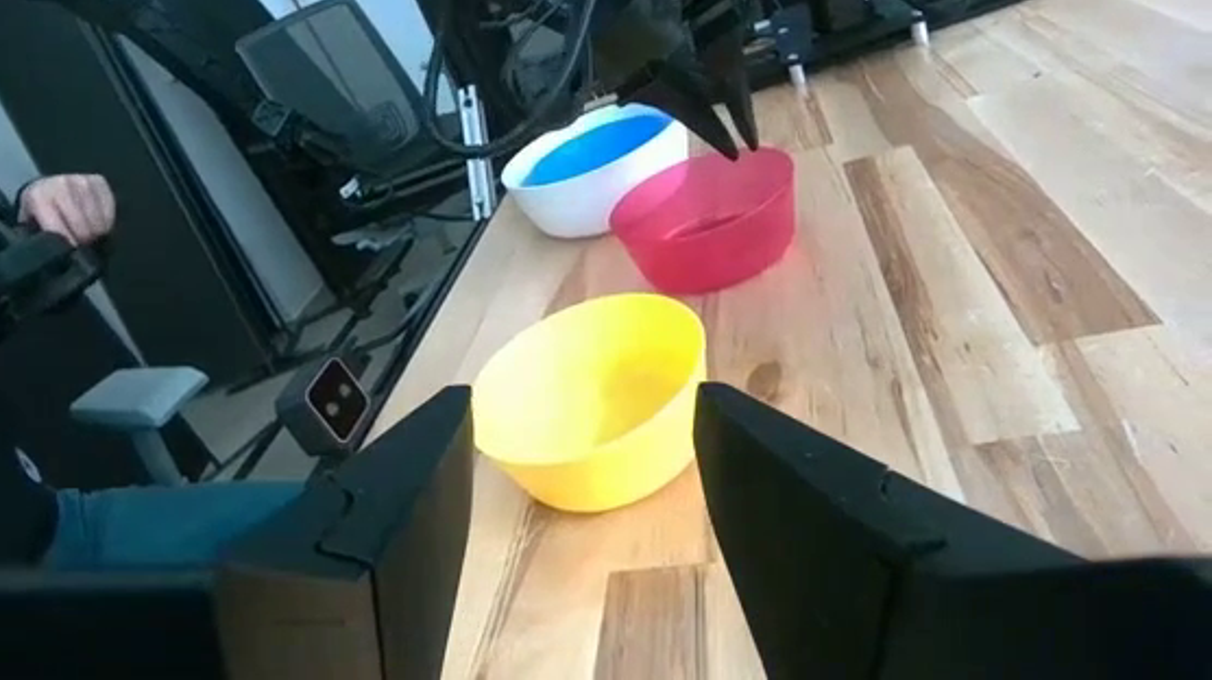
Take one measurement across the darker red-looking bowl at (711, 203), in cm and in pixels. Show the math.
True size ≈ 10.5 cm
Edge pixels: (631, 254), (795, 188)
Size in pixels = √((795 − 631)² + (254 − 188)²) = 177 px
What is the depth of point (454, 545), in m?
0.09
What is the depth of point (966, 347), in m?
0.31
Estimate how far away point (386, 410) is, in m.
0.48
